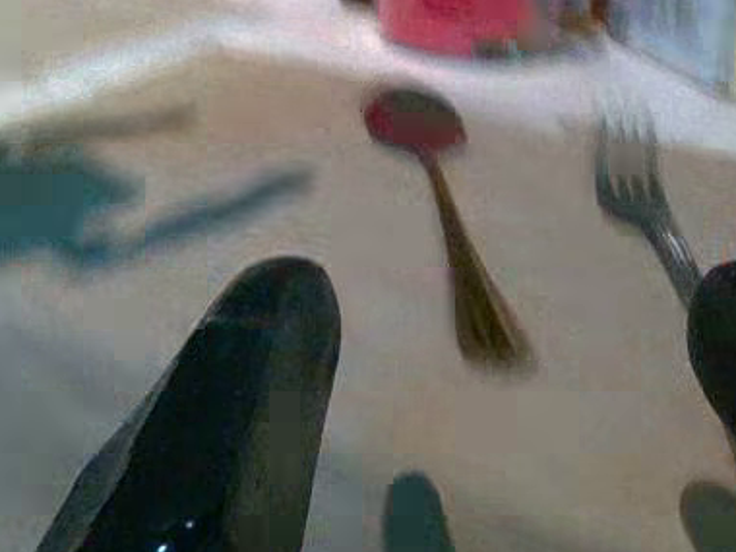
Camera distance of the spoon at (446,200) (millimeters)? 262 millimeters
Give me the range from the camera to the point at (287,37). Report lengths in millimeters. 438 millimeters
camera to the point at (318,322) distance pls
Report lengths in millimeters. 94 millimeters
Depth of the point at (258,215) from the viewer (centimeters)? 24.5 centimeters
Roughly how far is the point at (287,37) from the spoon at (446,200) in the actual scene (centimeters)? 21.8 centimeters
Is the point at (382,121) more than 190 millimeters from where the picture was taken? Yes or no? yes
